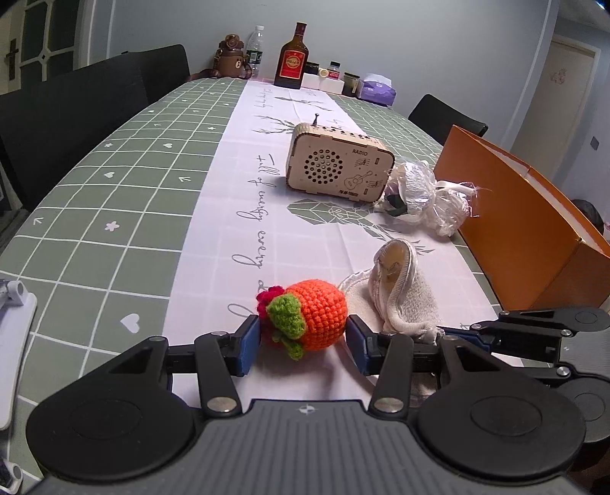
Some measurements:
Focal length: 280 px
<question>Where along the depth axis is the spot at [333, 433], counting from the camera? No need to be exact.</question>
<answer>2 inches, roughly.</answer>
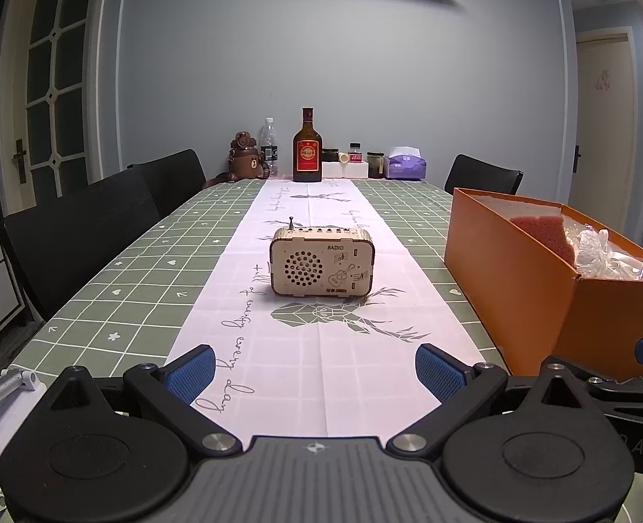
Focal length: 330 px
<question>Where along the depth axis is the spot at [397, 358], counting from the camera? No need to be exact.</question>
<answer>11 inches, roughly.</answer>
